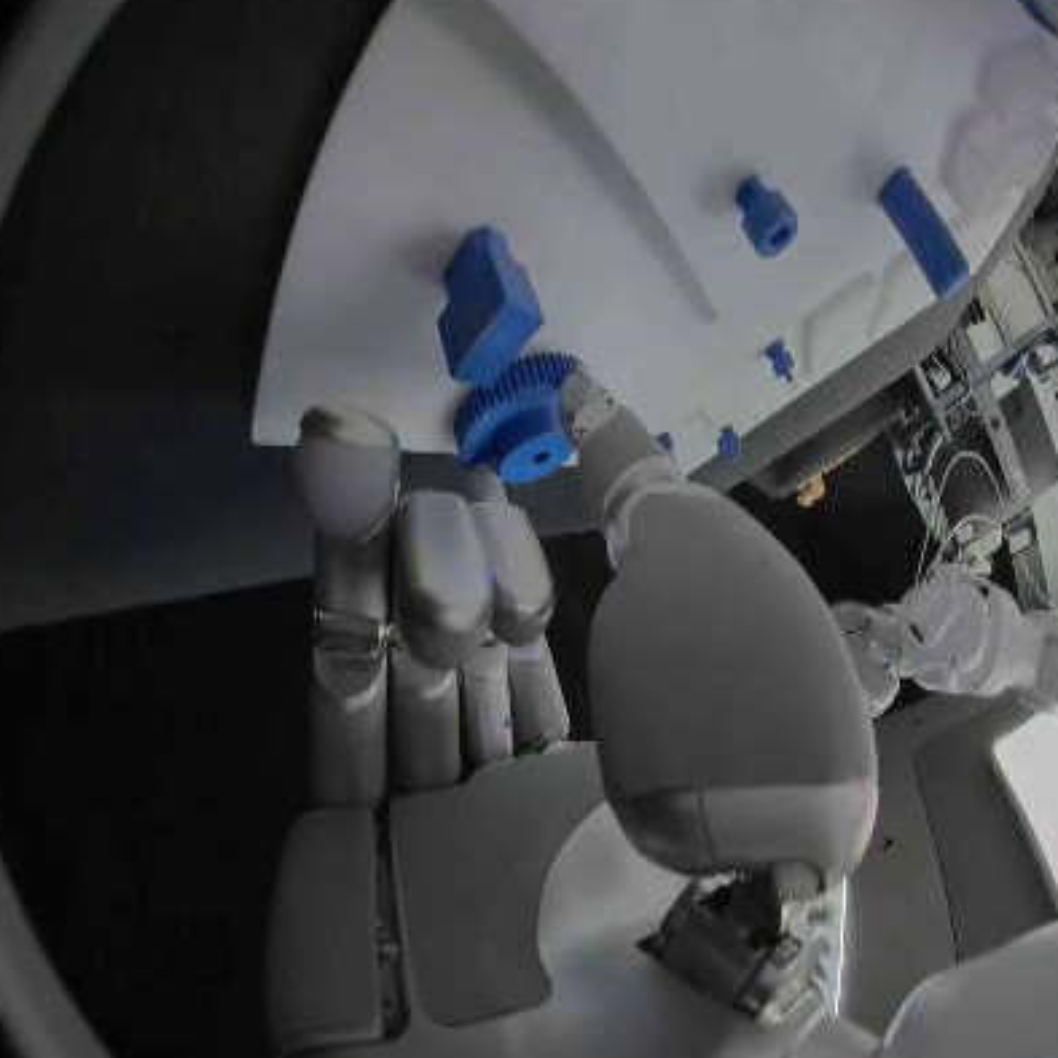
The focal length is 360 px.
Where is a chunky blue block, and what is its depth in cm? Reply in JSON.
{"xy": [490, 312], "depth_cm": 6.7}
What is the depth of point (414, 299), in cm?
8.2
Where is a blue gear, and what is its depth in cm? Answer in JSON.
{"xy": [514, 425], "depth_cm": 13.1}
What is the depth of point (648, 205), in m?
0.083
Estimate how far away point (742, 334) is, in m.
0.165
